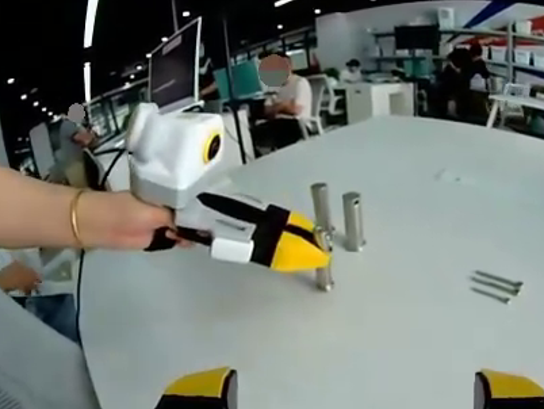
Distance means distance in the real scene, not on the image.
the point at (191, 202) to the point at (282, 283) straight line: 13 centimeters.
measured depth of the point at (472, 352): 15 centimeters.
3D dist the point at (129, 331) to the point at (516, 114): 514 centimeters.
